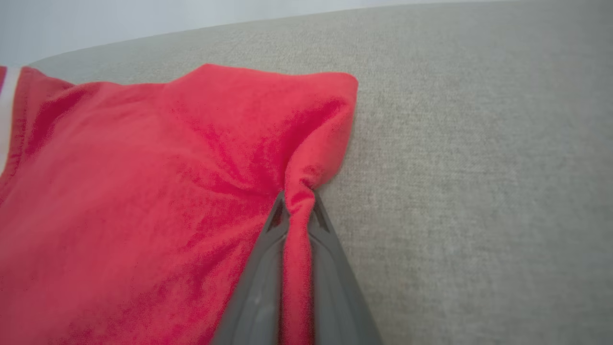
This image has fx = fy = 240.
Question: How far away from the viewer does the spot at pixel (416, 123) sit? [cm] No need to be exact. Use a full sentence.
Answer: The spot at pixel (416, 123) is at a depth of 12 cm.

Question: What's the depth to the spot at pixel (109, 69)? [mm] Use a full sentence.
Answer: Relative to the camera, the spot at pixel (109, 69) sits at a depth of 236 mm.

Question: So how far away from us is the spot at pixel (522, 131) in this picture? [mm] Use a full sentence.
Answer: Seen from the camera, the spot at pixel (522, 131) lies at a depth of 110 mm.

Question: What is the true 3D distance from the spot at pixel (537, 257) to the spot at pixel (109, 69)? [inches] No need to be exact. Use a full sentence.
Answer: As the crow flies, the spot at pixel (537, 257) to the spot at pixel (109, 69) is 14 in.

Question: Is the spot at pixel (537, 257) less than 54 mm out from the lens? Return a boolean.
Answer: false

